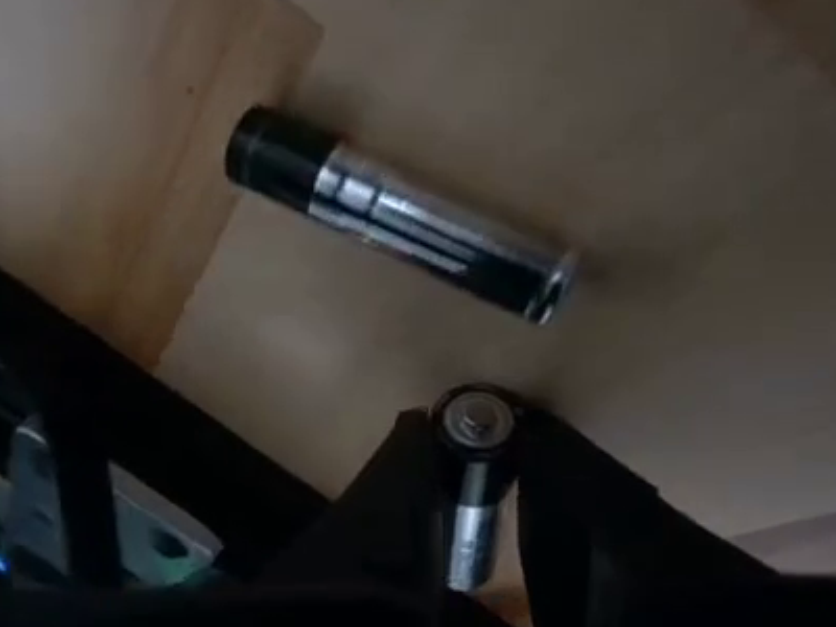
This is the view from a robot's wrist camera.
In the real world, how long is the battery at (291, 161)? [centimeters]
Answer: approx. 4.0 centimeters
